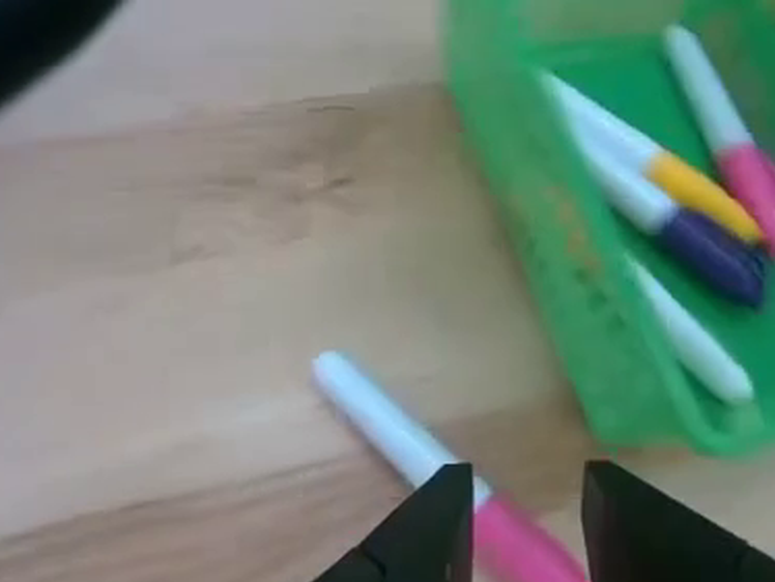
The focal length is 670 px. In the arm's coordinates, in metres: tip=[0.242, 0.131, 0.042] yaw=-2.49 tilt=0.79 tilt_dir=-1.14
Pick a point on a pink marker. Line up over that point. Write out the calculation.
Pink marker: at (525, 560)
Where the gripper would land: (468, 551)
Error right in the picture ≈ 0.012 m
Error up in the picture ≈ -0.002 m
Picture right, in the arm's axes = (cos(yaw), sin(yaw)) = (cos(-2.49), sin(-2.49)) = (-0.795, -0.606)
Picture up, in the arm's axes = (-sin(yaw), cos(yaw)) = (0.606, -0.795)
Move = error right · picture right + error up · picture up = 0.012 · (-0.795, -0.606) + (-0.002) · (0.606, -0.795) = (-0.011, -0.006) m
Goal = tip + move = (0.242, 0.131) + (-0.011, -0.006) = (0.231, 0.125) m
Distance to move = √((-0.011)² + (-0.006)²) = 0.013 m
Lined up before the move (within 0.02 m)? 0.013 < 0.02, so yes
